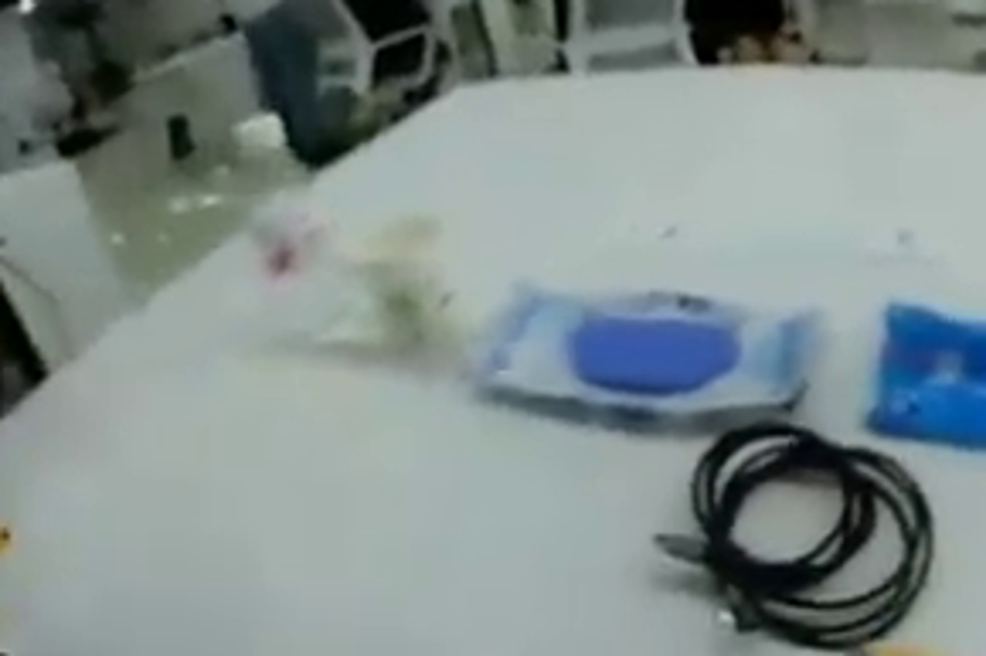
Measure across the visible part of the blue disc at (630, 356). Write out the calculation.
Physical size ≈ 10.1 cm
Edge pixels: (572, 356), (736, 356)
Size in the image = 736 − 572 = 164 px
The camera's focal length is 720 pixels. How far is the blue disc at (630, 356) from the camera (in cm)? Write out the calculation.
Distance from the camera = focal length × physical size / size in the image = 720 × 10.1 / 164 = 44.3 cm
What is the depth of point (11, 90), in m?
4.68
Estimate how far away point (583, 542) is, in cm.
32.9
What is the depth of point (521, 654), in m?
0.28
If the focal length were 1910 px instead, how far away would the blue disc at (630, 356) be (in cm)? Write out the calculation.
Distance from the camera = focal length × physical size / size in the image = 1910 × 10.1 / 164 = 117.6 cm
